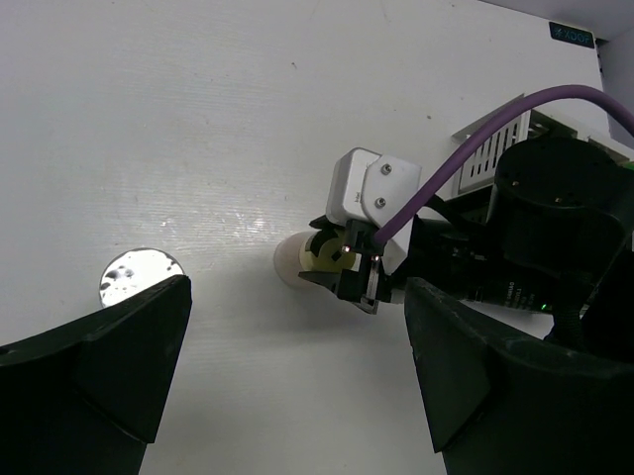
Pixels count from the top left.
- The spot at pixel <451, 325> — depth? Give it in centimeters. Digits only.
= 9.9
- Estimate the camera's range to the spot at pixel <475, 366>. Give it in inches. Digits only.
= 3.3
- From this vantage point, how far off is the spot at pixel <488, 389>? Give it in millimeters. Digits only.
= 78
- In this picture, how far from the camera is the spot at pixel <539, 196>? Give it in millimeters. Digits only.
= 195
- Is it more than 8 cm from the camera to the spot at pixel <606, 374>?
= No.
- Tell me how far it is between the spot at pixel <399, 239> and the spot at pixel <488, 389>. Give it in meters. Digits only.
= 0.158
